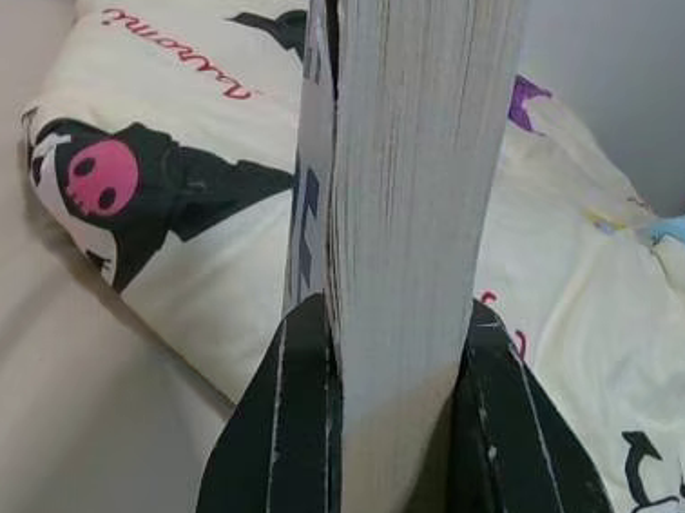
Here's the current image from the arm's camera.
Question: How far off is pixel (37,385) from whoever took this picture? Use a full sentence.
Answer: From where the picture was taken, pixel (37,385) is about 15.1in away.

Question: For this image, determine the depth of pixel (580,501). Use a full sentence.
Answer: The scene depth at pixel (580,501) is 2.8in.

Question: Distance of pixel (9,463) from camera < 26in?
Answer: Yes

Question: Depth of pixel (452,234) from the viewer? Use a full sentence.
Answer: Pixel (452,234) appears at a camera distance of 3.0in.

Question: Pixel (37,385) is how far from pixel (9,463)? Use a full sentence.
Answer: Measured in 3D, the distance from pixel (9,463) to pixel (37,385) is 2.1in.

